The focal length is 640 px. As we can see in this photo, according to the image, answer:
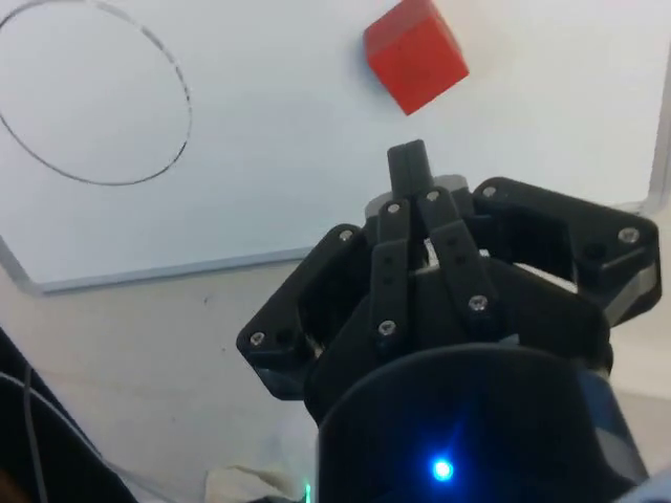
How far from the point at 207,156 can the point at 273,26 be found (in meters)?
0.123

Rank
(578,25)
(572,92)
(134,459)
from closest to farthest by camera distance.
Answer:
(578,25)
(572,92)
(134,459)

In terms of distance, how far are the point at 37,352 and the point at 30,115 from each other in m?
0.307

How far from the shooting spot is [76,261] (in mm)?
602

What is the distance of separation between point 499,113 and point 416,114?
6.3cm

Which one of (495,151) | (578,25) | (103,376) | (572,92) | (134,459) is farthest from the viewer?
(134,459)

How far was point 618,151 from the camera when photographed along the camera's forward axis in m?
0.511

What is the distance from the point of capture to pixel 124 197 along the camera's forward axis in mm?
550

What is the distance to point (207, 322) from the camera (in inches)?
26.06

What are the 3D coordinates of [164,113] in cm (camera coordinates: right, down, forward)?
(-13.4, -11.5, 49.5)

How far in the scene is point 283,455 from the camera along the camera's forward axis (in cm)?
82.5

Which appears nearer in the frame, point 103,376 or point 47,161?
point 47,161

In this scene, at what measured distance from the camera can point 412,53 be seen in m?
0.404

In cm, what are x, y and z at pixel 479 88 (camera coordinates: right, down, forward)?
(10.6, -13.0, 47.7)

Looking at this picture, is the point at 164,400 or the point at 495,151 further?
the point at 164,400

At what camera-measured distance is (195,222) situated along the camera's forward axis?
1.858ft

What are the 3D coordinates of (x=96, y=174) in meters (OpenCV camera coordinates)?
(-0.200, -0.074, 0.535)

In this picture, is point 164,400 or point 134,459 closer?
point 164,400

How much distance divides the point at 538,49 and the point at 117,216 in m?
0.370

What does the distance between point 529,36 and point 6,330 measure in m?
0.585

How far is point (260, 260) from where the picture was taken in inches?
23.36

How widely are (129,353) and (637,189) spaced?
0.529 m

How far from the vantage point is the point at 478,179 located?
52.9 centimetres
